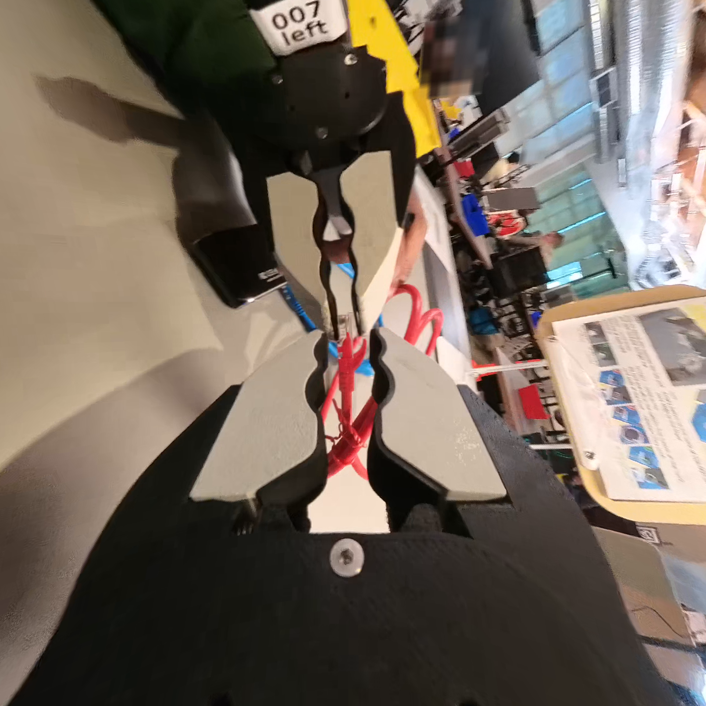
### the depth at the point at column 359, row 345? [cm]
30.8cm

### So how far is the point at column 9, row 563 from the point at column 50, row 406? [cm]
6.0cm

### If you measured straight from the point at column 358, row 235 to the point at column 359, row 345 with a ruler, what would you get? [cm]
17.0cm

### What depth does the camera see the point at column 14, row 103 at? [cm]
15.5cm

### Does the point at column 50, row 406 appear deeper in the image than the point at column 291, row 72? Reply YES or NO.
NO

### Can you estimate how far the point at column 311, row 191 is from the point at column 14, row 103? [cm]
16.3cm

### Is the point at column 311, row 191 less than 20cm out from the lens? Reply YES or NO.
YES

